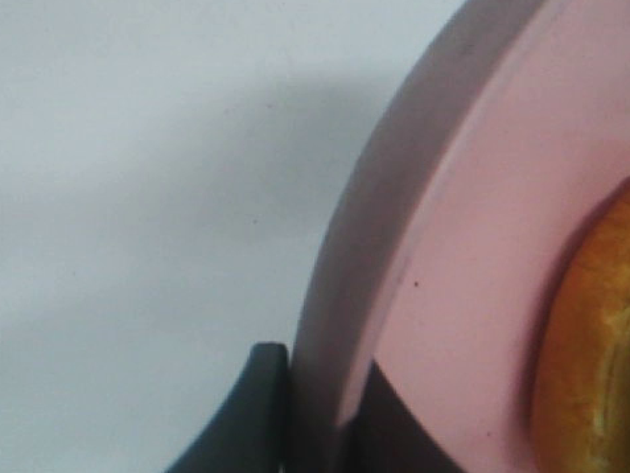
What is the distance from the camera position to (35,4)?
0.23 meters

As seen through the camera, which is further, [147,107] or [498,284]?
[147,107]

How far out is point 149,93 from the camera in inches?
10.48

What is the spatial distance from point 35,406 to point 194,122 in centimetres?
13.5

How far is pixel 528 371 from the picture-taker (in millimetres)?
165

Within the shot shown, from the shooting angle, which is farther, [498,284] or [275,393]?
[498,284]

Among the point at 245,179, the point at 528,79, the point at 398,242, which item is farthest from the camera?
the point at 245,179

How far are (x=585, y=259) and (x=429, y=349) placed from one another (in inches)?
1.83

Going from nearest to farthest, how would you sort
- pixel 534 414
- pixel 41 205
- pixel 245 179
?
pixel 534 414
pixel 41 205
pixel 245 179

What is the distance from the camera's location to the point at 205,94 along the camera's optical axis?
28.1 cm

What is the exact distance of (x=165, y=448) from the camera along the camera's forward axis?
1.046ft

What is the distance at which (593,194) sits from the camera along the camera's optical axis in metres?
0.16

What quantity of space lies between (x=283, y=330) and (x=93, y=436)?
0.338 ft

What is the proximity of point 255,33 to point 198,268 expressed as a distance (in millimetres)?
108

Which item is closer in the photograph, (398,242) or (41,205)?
(398,242)

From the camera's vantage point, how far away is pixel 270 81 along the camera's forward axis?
298mm

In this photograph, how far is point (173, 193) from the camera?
0.28m

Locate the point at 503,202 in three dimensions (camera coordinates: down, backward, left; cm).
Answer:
(-0.7, -14.1, -4.0)

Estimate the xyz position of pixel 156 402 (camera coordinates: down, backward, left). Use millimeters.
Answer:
(77, -308, 73)

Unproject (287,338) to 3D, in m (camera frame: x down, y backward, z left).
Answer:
(0.054, -0.348, 0.015)

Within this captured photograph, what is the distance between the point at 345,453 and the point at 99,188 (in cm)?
20.1

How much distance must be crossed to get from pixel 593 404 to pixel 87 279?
0.20 m

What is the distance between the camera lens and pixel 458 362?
0.487 feet
